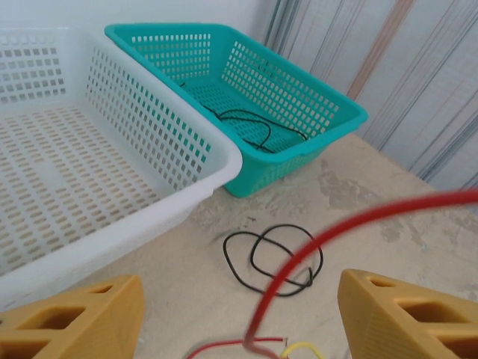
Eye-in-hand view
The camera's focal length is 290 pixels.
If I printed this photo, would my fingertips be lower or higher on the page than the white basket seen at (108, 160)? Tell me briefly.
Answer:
In the photo, the fingertips appear lower than the white basket seen at (108, 160).
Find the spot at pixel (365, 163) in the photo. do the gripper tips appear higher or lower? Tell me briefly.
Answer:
In the photo, the gripper tips appear lower than the spot at pixel (365, 163).
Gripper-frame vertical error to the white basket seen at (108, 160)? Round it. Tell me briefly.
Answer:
Go 7 cm down.
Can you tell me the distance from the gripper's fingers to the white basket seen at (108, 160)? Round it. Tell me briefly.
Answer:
Around 32 cm to the white basket.
